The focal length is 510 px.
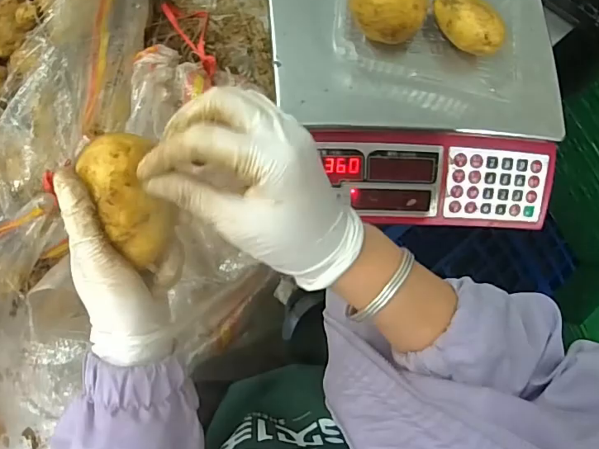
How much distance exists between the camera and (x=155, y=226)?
278 mm

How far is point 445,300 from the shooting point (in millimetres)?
309

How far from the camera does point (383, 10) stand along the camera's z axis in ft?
1.37

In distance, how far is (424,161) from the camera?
1.664 feet

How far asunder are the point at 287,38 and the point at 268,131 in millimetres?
258

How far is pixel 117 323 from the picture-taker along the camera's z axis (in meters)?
0.26

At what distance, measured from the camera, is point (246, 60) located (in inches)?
22.33

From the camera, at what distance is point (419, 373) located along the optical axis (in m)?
0.31

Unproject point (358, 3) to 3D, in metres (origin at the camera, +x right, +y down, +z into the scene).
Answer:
(0.061, -0.198, 0.425)

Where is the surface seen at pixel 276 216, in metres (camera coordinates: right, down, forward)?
(-0.012, -0.004, 0.254)

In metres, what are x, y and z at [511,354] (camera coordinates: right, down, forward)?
(0.139, 0.076, 0.298)

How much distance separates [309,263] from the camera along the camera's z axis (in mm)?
280

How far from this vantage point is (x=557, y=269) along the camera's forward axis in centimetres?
127.5
